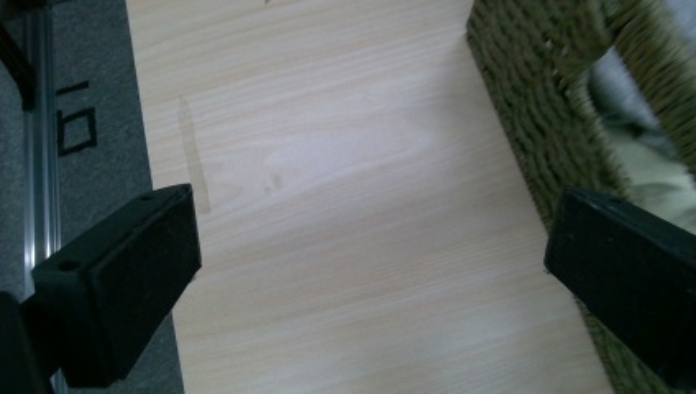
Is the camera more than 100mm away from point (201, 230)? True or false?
true
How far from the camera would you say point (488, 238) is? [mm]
The depth is 216mm.
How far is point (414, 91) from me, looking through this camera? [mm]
Roughly 242mm.
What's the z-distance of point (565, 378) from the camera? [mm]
It's about 196mm away.
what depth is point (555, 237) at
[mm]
Looks like 90mm.
